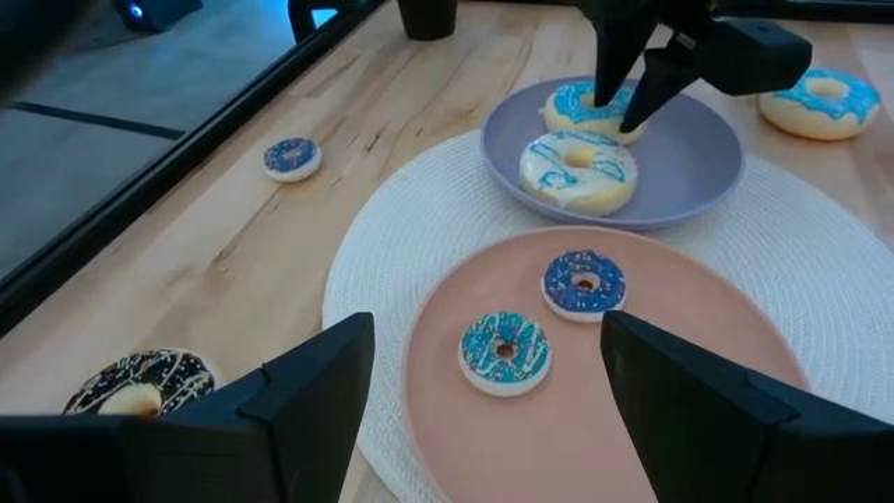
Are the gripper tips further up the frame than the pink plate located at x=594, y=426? Yes
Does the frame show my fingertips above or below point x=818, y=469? Above
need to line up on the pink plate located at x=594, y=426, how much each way Right 0.061m / down 0.100m
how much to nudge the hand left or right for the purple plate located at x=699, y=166 Right 0.185m
